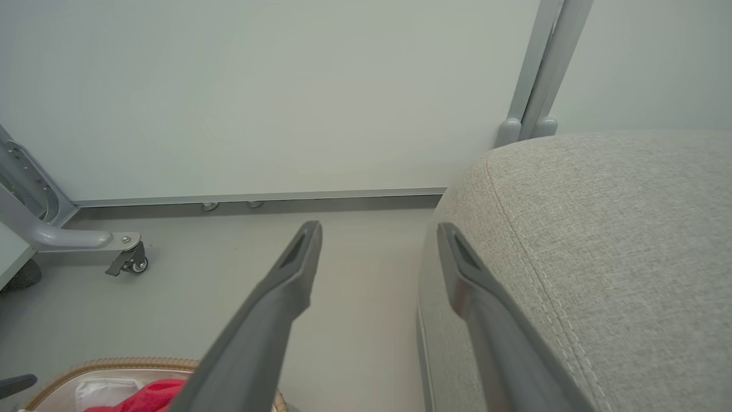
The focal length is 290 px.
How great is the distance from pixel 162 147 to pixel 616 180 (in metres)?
0.68

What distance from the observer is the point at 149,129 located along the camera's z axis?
0.53 m

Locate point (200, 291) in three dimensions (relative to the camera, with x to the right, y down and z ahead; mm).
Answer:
(-319, 164, 552)

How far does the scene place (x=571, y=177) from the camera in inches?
8.58

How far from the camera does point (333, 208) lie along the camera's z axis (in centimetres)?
71.1

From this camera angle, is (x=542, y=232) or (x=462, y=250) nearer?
(x=462, y=250)

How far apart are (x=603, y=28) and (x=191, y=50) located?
642 millimetres

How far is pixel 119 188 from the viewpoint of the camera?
0.62 m

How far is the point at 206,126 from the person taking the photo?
530 millimetres

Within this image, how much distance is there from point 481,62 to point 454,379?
17.94 inches

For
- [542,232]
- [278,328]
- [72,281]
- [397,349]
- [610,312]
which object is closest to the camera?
[278,328]

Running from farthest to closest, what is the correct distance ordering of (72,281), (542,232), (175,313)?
(72,281) > (175,313) > (542,232)

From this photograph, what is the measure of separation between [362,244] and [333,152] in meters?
0.20

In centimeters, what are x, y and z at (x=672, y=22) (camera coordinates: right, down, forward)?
(47.9, -28.7, 41.4)

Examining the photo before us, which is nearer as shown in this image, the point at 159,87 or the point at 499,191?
the point at 499,191

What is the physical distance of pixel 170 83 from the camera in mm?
476

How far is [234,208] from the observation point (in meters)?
0.72

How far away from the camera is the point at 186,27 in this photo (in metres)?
0.42

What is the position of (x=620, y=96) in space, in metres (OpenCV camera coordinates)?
(0.456, -0.196, 0.496)

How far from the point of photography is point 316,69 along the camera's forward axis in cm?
46.7

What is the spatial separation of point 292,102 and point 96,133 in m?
0.39

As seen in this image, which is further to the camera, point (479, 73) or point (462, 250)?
point (479, 73)

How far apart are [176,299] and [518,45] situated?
0.74 m
